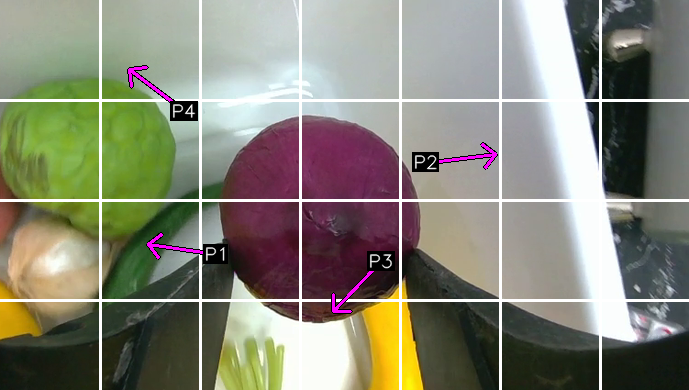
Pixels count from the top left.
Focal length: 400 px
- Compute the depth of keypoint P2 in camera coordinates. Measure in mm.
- Around 152 mm.
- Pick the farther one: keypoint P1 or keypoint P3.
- Keypoint P1.
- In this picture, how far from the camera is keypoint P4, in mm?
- About 178 mm from the camera.
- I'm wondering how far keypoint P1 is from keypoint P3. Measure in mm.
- roughly 118 mm
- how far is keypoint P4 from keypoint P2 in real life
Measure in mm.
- I'd say 163 mm.
